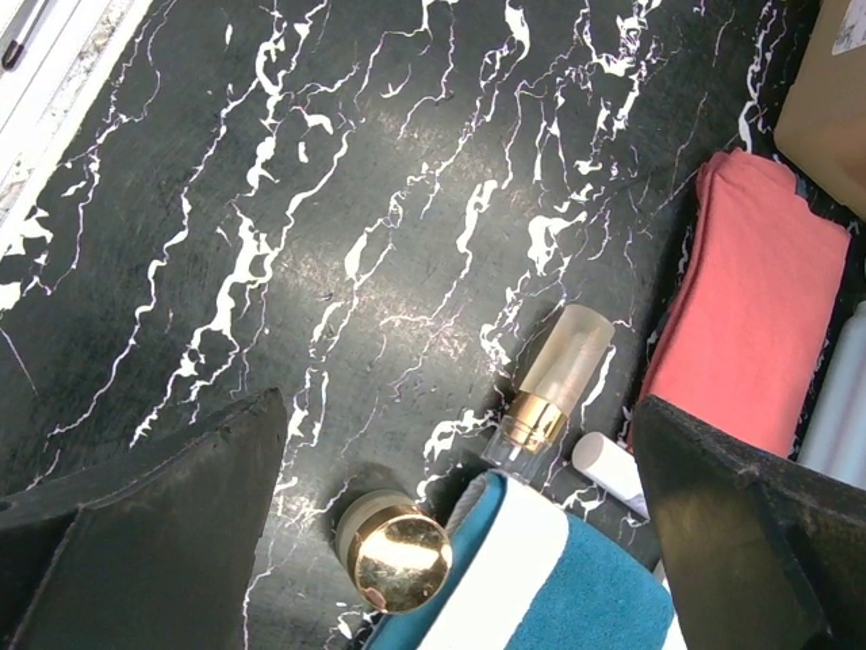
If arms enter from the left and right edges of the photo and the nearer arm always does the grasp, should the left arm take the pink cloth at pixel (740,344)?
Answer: No
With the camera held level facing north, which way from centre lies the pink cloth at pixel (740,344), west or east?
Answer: East
